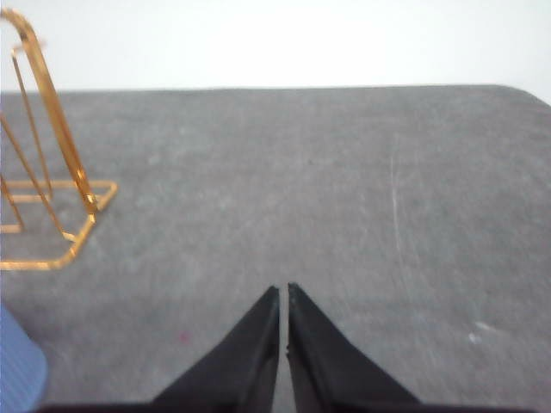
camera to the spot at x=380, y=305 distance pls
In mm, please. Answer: It's roughly 271 millimetres from the lens.
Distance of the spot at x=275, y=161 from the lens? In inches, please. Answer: It's 18.1 inches away.
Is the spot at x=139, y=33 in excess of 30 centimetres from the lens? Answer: Yes.
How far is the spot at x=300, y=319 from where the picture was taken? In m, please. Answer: Close to 0.100 metres.
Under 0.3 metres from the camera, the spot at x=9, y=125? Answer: No.
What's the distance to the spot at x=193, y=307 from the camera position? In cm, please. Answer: Looks like 27.3 centimetres.
